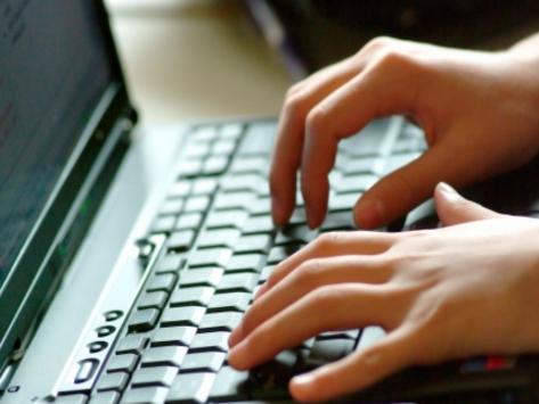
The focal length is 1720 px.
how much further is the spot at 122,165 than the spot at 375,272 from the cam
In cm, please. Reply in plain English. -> The camera's distance to the spot at 122,165 is greater than its distance to the spot at 375,272 by 19.5 cm.
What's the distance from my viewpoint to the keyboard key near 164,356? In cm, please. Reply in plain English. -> The camera sees the keyboard key near 164,356 at a depth of 61.0 cm.
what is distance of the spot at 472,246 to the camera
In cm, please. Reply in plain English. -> The camera's distance to the spot at 472,246 comes out to 58.4 cm.
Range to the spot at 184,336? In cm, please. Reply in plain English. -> The z-distance from the camera to the spot at 184,336 is 62.1 cm.
